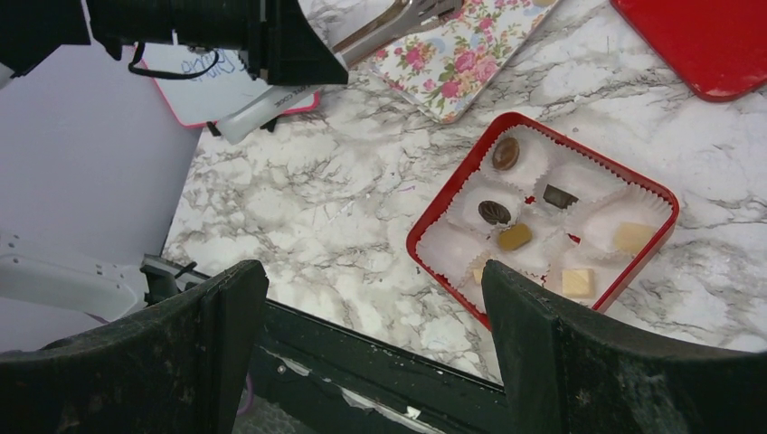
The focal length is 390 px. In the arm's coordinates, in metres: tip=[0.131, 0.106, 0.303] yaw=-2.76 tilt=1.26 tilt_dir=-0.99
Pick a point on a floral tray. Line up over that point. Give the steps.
Floral tray: pixel (470, 64)
Where the gripper would land: (542, 321)
Gap right in the image: about -0.041 m
Gap up in the image: about 0.319 m
Image right, in the arm's axes = (cos(yaw), sin(yaw)) = (cos(-2.76), sin(-2.76)) = (-0.928, -0.372)
Image up, in the arm's axes = (-sin(yaw), cos(yaw)) = (0.372, -0.928)
Move = gap right * image right + gap up * image up = -0.041 * (-0.928, -0.372) + 0.319 * (0.372, -0.928) = (0.157, -0.281) m
Target = tip + move = (0.131, 0.106) + (0.157, -0.281) = (0.288, -0.175) m
Length of the move = sqrt(0.157^2 + (-0.281)^2) = 0.322 m
Lined up before the move (within 0.02 m)? 0.322 >= 0.02, so no
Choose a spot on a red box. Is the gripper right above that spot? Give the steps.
Red box: pixel (435, 212)
Where the gripper would land: (542, 321)
Gap right in the image: about -0.087 m
Gap up in the image: about 0.118 m
Image right, in the arm's axes = (cos(yaw), sin(yaw)) = (cos(-2.76), sin(-2.76)) = (-0.928, -0.372)
Image up, in the arm's axes = (-sin(yaw), cos(yaw)) = (0.372, -0.928)
Move = gap right * image right + gap up * image up = -0.087 * (-0.928, -0.372) + 0.118 * (0.372, -0.928) = (0.125, -0.077) m
Target = tip + move = (0.131, 0.106) + (0.125, -0.077) = (0.256, 0.029) m
Length of the move = sqrt(0.125^2 + (-0.077)^2) = 0.147 m
Lined up (within 0.02 m)? 0.147 >= 0.02, so no
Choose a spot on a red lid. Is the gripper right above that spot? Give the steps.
Red lid: pixel (705, 45)
Where the gripper would land: (542, 321)
Gap right in the image: about 0.181 m
Gap up in the image: about 0.239 m
Image right, in the arm's axes = (cos(yaw), sin(yaw)) = (cos(-2.76), sin(-2.76)) = (-0.928, -0.372)
Image up, in the arm's axes = (-sin(yaw), cos(yaw)) = (0.372, -0.928)
Move = gap right * image right + gap up * image up = 0.181 * (-0.928, -0.372) + 0.239 * (0.372, -0.928) = (-0.079, -0.289) m
Target = tip + move = (0.131, 0.106) + (-0.079, -0.289) = (0.052, -0.183) m
Length of the move = sqrt((-0.079)^2 + (-0.289)^2) = 0.300 m
Lined up (within 0.02 m)? 0.300 >= 0.02, so no
